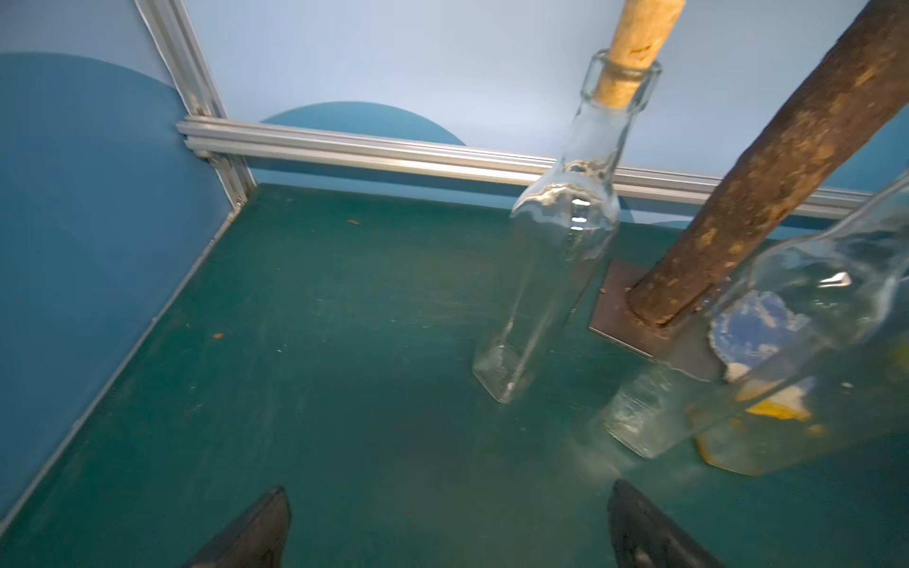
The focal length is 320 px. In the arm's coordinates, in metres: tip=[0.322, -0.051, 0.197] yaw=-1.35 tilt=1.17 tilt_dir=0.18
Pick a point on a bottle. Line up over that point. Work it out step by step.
Bottle: at (566, 209)
Spot straight below the gripper: (425, 553)
Error right in the image ≈ 0.063 m
Error up in the image ≈ 0.124 m
Image right, in the arm's axes = (cos(yaw), sin(yaw)) = (cos(-1.35), sin(-1.35)) = (0.219, -0.976)
Image up, in the arm's axes = (-sin(yaw), cos(yaw)) = (0.976, 0.219)
Move = error right * image right + error up * image up = 0.063 * (0.219, -0.976) + 0.124 * (0.976, 0.219) = (0.135, -0.034) m
Goal = tip + move = (0.322, -0.051) + (0.135, -0.034) = (0.457, -0.085) m
Length of the move = sqrt(0.135^2 + (-0.034)^2) = 0.139 m
Lined up already (within 0.02 m)? 0.139 >= 0.02, so no
